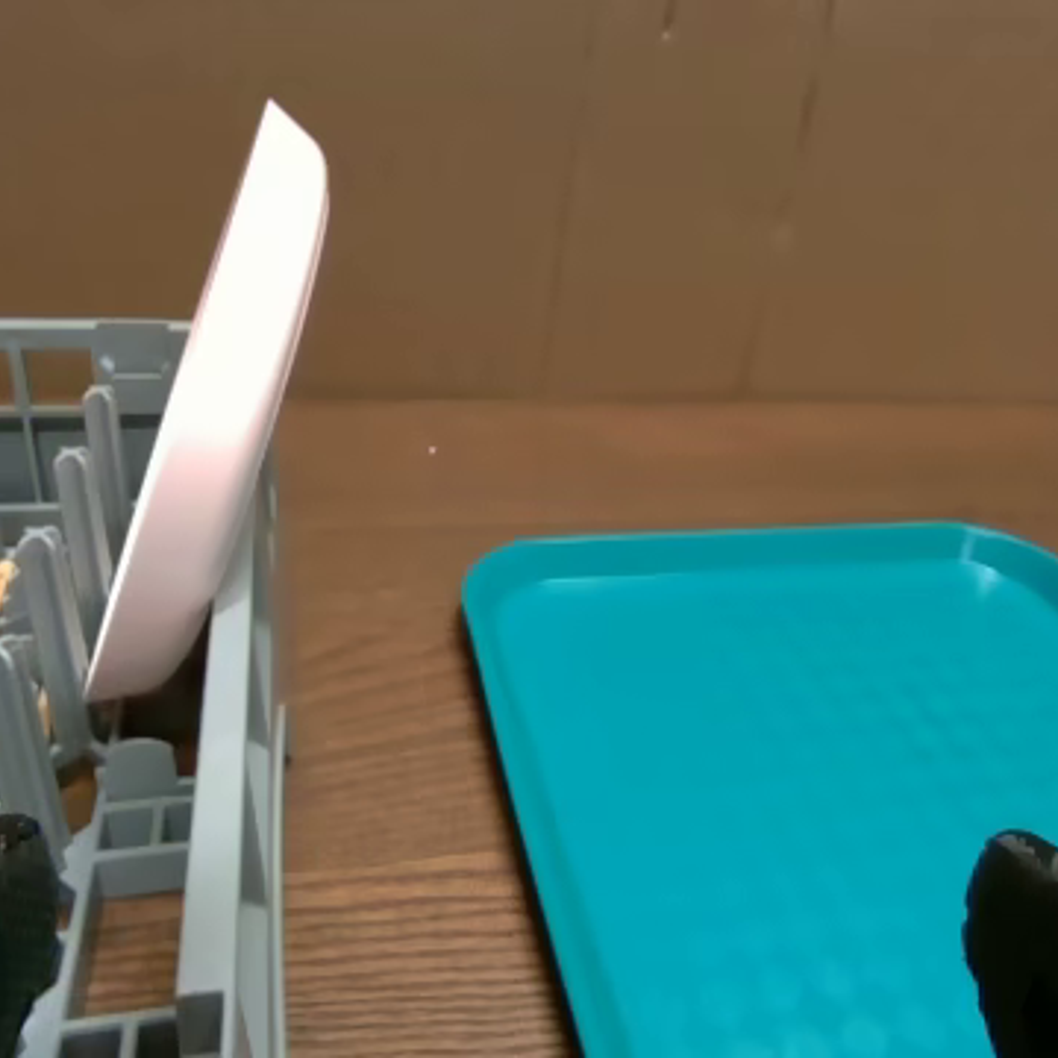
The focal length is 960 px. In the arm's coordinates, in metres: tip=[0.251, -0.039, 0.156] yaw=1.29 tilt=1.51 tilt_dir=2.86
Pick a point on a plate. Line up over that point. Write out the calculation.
Plate: pixel (224, 415)
Where the gripper would land: below the image
Gap right in the image ≈ -0.064 m
Gap up in the image ≈ 0.131 m
Image right, in the arm's axes = (cos(yaw), sin(yaw)) = (cos(1.29), sin(1.29)) = (0.277, 0.961)
Image up, in the arm's axes = (-sin(yaw), cos(yaw)) = (-0.961, 0.277)
Move = gap right × image right + gap up × image up = -0.064 × (0.277, 0.961) + 0.131 × (-0.961, 0.277) = (-0.144, -0.025) m
Target = tip + move = (0.251, -0.039) + (-0.144, -0.025) = (0.107, -0.064) m
Length of the move = √((-0.144)² + (-0.025)²) = 0.146 m
Lined up before the move (within 0.02 m)? 0.146 ≥ 0.02, so no
